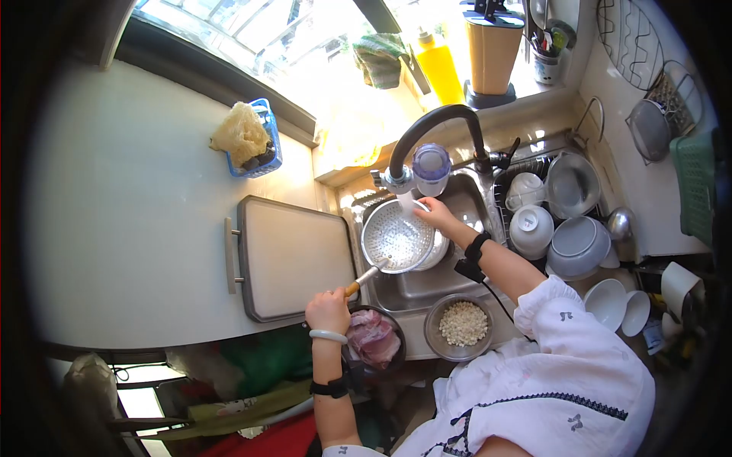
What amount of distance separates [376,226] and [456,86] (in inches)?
15.90

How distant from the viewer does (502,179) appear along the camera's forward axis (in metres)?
0.56

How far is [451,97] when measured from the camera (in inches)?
18.91

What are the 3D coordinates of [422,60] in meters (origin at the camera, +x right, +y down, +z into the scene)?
(0.094, -0.324, 0.372)

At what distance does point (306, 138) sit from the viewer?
0.68 metres

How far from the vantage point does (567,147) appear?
0.44m

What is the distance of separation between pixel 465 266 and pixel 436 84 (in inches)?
15.86

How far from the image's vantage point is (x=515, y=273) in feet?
1.13

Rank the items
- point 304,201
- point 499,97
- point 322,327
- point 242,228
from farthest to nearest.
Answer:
point 304,201
point 499,97
point 242,228
point 322,327

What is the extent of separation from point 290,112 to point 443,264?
75.0 centimetres

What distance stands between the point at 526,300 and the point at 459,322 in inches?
10.42

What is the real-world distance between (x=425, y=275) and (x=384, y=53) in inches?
28.89

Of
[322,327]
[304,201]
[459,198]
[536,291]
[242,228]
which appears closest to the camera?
[536,291]

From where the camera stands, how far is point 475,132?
0.39 metres

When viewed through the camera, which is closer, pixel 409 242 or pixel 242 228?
pixel 242 228

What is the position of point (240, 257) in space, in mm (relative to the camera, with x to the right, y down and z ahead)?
(-267, 65, 407)

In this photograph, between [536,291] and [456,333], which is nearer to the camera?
[536,291]

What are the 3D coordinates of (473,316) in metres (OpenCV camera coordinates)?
(0.239, 0.222, 0.498)

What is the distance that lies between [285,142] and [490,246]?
635 mm

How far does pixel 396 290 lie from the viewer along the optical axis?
0.78 m

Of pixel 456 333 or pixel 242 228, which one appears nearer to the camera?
pixel 242 228

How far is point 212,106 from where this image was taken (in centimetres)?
39.5

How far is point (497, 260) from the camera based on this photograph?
14.98 inches
